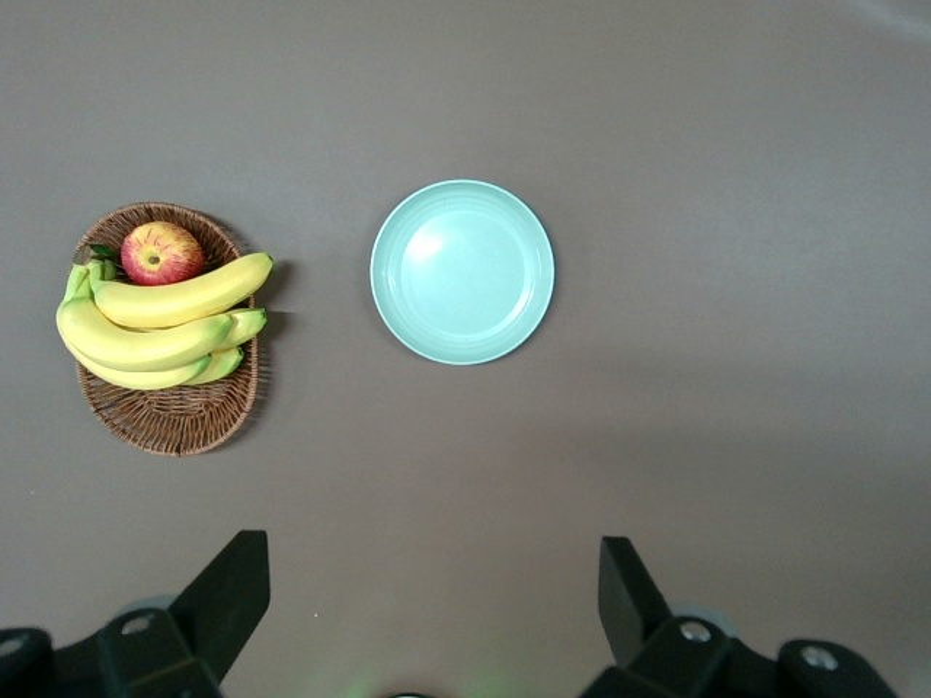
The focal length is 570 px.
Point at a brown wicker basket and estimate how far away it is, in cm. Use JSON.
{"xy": [175, 422], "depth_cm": 65.3}
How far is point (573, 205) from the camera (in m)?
0.62
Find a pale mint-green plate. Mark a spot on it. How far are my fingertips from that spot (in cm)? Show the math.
Where the fingertips would meet: at (434, 568), depth ~ 16.4 cm
Pale mint-green plate: at (461, 274), depth ~ 63.0 cm
Forward = object depth - fingertip depth = 63.0 - 16.4 = 46.6 cm
Right of the fingertips ~ 0.1 cm
Down from the fingertips ~ -15.3 cm
Straight-line distance = sqrt(forward**2 + right**2 + down**2) = sqrt(46.6**2 + 0.1**2 + (-15.3)**2) = 49.0 cm
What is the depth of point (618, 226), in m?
0.62
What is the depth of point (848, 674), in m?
0.09
